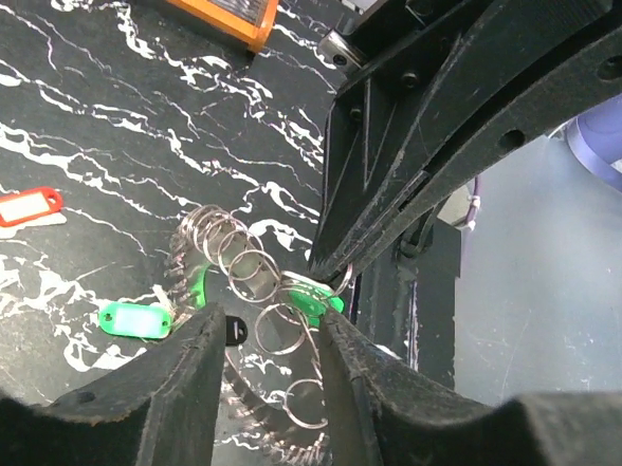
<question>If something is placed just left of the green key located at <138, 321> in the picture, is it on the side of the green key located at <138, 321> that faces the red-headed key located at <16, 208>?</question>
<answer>Yes.</answer>
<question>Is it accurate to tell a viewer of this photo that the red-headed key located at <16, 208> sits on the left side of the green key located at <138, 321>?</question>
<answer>Yes.</answer>
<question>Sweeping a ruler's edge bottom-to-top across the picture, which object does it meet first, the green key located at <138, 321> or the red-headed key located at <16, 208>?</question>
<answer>The green key.</answer>
